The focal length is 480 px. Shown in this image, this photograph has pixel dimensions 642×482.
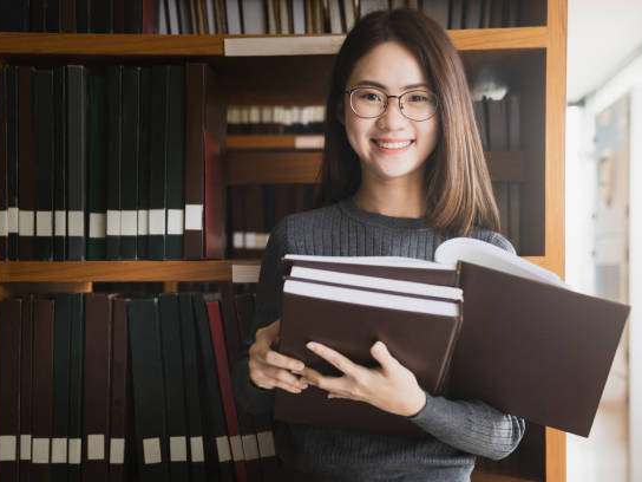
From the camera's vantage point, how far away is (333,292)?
2.05ft

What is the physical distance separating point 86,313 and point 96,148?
0.38m

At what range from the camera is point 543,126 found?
3.40 feet

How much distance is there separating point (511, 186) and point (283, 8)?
0.73 meters

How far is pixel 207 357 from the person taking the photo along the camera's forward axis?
1113 mm

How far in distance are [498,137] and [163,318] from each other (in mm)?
904

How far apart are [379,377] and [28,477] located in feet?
2.96

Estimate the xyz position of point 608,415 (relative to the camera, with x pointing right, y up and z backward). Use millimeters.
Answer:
(2202, -1335, -3698)

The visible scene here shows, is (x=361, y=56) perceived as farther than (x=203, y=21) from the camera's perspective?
No

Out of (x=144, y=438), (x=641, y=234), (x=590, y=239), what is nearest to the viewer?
(x=144, y=438)

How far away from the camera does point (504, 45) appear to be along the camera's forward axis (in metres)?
1.02

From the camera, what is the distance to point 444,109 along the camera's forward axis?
887 millimetres

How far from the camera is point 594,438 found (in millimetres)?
3157

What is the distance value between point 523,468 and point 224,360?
74cm

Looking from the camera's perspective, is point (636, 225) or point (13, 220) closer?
point (13, 220)

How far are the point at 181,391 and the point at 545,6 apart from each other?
117 centimetres

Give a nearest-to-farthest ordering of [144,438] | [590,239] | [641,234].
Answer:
[144,438] < [641,234] < [590,239]

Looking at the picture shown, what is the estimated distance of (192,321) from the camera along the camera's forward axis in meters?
1.12

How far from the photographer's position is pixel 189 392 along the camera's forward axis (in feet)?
3.62

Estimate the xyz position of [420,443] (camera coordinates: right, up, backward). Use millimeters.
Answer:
(177, -360, -854)

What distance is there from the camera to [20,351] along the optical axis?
1081 millimetres

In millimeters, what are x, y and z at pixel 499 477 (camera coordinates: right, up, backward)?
(416, -550, -1119)

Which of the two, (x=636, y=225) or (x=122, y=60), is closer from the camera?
(x=122, y=60)
